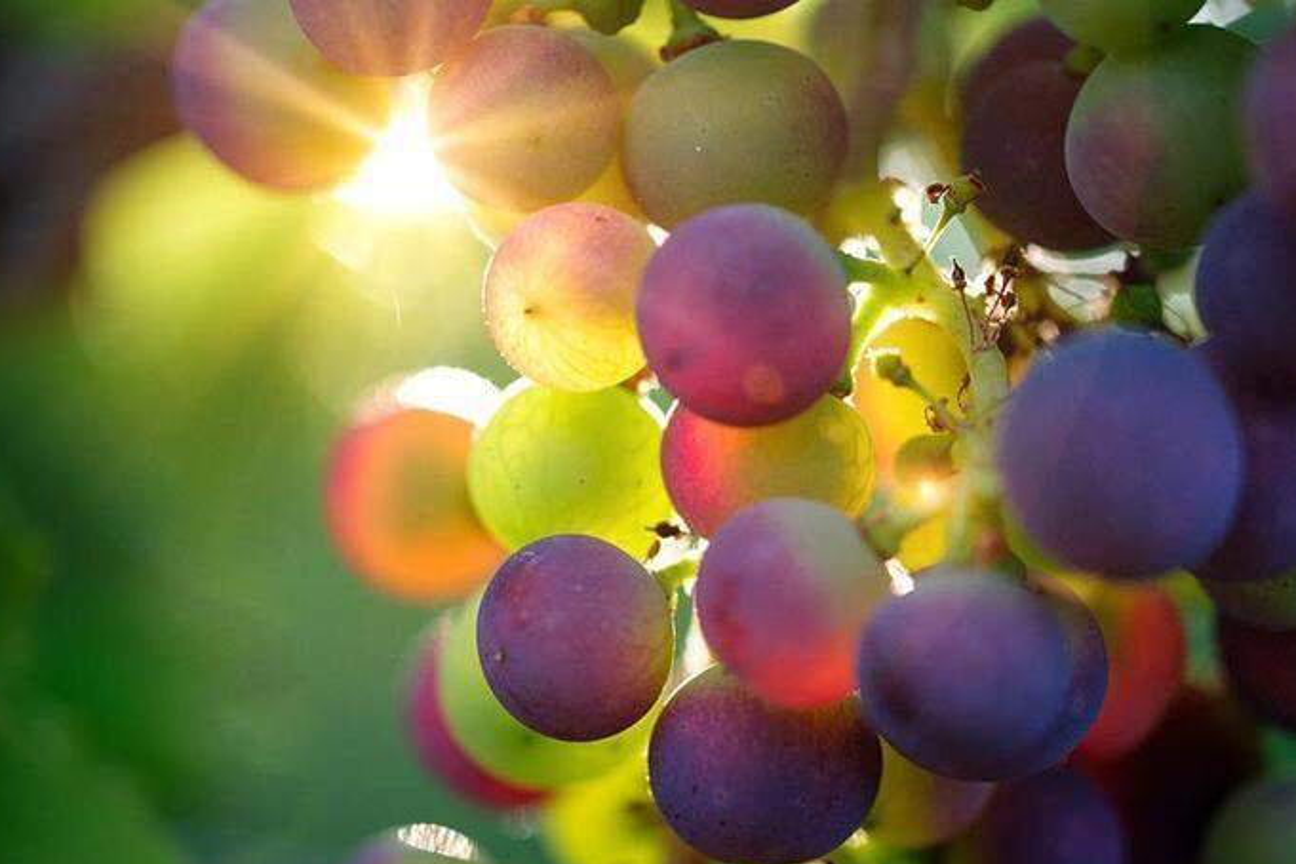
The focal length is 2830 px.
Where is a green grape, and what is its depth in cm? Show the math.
Position in the image: (510, 733)
Edge pixels: (440, 670), (594, 777)
Apparent size = √((594 − 440)² + (777 − 670)²) = 188 px
Physical size ≈ 1.3 cm
Depth = focal length × physical size ÷ apparent size = 2830 × 1.3 ÷ 188 = 19.6 cm
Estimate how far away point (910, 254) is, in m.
0.175
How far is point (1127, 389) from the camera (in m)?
0.148
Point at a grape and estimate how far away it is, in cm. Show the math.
Position in the image: (1121, 455)
Edge pixels: (1034, 366), (1213, 549)
Apparent size = √((1213 − 1034)² + (549 − 366)²) = 256 px
Physical size ≈ 1.3 cm
Depth = focal length × physical size ÷ apparent size = 2830 × 1.3 ÷ 256 = 14.4 cm
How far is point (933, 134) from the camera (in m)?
0.194
